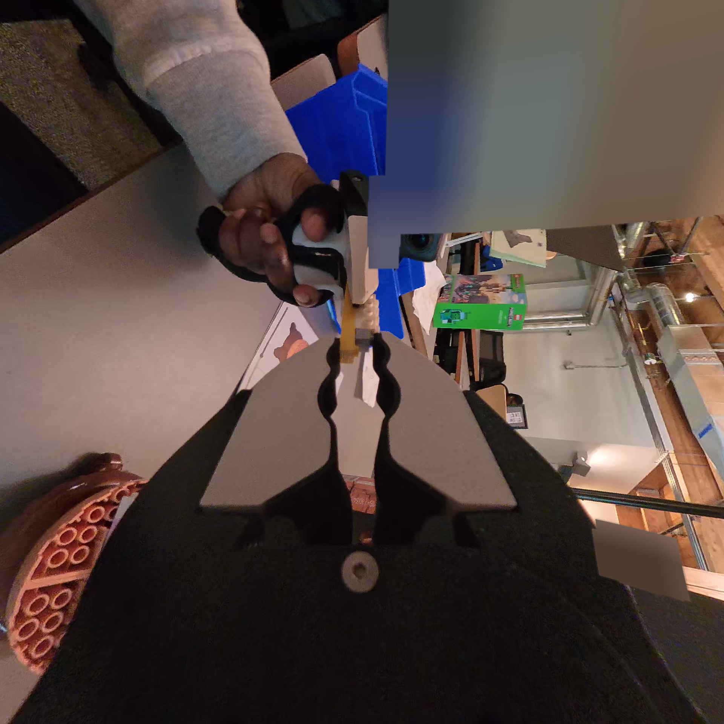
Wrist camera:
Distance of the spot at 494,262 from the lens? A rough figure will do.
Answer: 473 centimetres
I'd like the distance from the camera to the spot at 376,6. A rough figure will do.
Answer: 57 centimetres
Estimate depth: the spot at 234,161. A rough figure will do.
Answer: 21 centimetres
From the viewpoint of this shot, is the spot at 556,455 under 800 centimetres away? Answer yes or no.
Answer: Yes
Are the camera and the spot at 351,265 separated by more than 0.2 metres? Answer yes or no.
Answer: No
